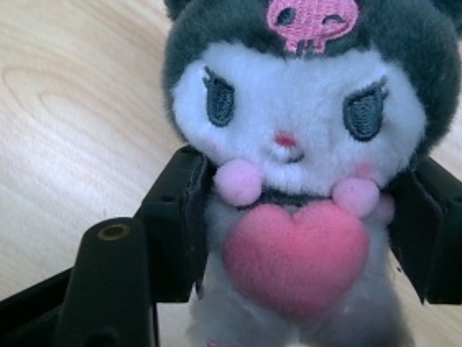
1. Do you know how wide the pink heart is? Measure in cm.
2.6 centimetres.
